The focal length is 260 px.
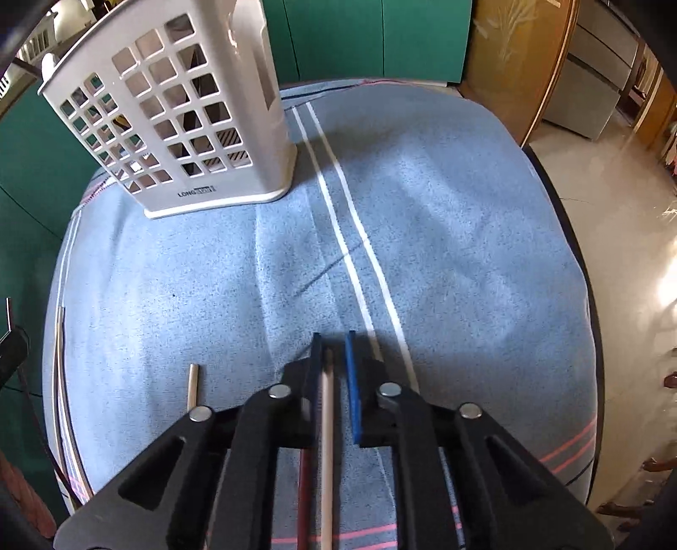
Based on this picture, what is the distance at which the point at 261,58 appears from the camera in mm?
101

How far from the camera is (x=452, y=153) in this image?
0.523ft

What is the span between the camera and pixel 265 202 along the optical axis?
0.526 feet

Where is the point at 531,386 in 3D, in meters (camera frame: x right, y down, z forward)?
(0.106, 0.060, 0.101)

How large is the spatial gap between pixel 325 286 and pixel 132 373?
0.144 metres

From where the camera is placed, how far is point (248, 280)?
141mm

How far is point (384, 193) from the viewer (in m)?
0.152

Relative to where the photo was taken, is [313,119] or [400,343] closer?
[400,343]

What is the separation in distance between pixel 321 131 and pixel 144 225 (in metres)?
0.161

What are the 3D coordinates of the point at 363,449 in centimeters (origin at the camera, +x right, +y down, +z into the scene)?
(1.4, 8.3, 10.3)

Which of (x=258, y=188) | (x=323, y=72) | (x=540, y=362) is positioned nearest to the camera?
(x=540, y=362)

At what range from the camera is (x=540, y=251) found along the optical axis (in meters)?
0.129

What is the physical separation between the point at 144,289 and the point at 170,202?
6.6 centimetres

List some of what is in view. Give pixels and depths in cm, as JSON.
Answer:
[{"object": "pale wooden chopstick", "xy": [326, 423], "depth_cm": 10.9}]

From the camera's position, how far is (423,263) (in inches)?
5.26

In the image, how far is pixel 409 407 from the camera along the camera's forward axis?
2.70 inches

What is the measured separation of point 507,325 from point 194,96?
7.69 inches

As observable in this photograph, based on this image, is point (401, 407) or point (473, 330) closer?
point (401, 407)
